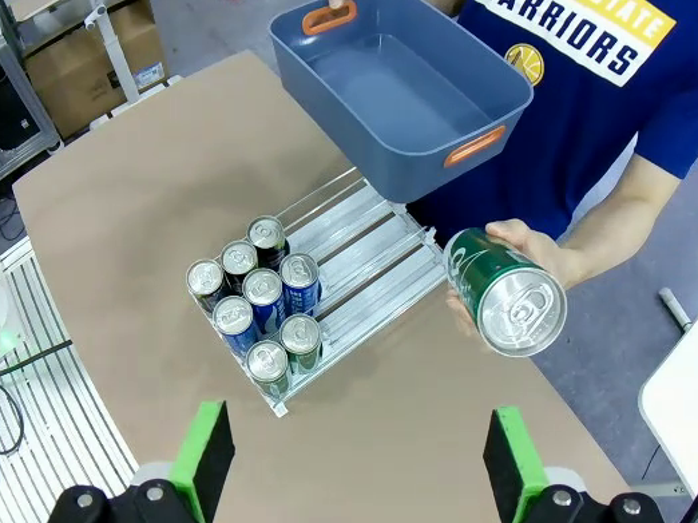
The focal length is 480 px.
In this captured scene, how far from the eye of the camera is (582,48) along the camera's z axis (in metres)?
0.521

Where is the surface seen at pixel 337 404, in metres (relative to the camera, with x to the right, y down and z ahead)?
(-0.017, 0.212, 0.692)

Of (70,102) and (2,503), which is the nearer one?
(2,503)

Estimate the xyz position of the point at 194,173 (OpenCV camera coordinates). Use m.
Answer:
(-0.284, -0.164, 0.846)

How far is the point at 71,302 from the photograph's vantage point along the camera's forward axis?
72.7 cm

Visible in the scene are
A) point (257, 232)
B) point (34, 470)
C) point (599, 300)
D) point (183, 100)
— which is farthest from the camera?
point (599, 300)

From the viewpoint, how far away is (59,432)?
751 millimetres

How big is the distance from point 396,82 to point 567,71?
23.0 cm

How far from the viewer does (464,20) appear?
64.9cm

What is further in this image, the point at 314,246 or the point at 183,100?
the point at 183,100

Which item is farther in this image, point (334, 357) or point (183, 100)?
point (183, 100)

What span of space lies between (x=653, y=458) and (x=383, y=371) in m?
1.549

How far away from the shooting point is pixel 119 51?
1673 mm

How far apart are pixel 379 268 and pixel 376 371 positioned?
17.0cm

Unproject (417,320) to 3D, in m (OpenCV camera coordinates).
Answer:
(0.109, 0.093, 0.754)

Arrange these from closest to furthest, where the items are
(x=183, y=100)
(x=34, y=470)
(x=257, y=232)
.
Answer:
(x=257, y=232) → (x=34, y=470) → (x=183, y=100)

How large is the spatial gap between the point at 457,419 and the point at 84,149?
860 millimetres

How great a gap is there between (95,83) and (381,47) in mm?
1682

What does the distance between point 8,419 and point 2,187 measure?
146.9cm

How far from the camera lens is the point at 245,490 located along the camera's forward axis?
631mm

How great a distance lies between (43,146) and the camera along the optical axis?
1.740 meters

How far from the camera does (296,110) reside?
0.921 metres

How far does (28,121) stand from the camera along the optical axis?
1657mm
